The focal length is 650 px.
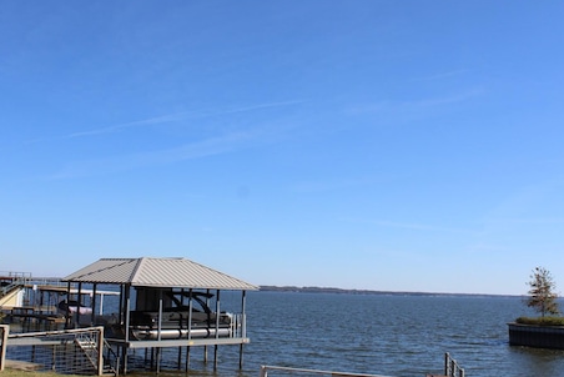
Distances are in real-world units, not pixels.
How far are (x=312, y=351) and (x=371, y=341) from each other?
11774mm

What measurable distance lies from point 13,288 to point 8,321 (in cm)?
385

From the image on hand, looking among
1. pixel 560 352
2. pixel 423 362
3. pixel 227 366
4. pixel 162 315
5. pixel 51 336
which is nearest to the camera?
pixel 51 336

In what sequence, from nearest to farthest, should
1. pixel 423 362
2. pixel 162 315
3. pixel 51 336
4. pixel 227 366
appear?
pixel 51 336 < pixel 162 315 < pixel 227 366 < pixel 423 362

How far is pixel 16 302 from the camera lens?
62695mm

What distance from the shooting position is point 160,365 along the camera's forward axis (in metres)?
32.9

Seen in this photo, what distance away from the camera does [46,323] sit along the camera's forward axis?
2290 inches

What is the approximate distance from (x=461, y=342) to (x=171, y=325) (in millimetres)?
38460

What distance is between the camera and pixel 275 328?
226 ft

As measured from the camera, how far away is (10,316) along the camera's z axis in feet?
190

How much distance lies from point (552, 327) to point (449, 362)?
129ft

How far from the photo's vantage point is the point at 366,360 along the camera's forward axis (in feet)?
139

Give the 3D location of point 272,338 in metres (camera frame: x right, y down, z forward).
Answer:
(-0.81, 12.93, 55.74)

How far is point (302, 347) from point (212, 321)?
19.5 meters

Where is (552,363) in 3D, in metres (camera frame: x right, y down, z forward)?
(18.27, 11.88, 44.15)

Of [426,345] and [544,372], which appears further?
[426,345]

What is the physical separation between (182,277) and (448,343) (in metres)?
35.8

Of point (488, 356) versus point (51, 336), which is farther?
point (488, 356)

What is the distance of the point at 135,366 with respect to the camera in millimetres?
32373

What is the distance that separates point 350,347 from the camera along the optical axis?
50.6m

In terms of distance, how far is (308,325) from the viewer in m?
78.9

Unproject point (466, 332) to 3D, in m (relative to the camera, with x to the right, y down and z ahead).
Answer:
(21.24, 16.66, 75.28)

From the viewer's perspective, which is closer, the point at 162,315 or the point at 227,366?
the point at 162,315
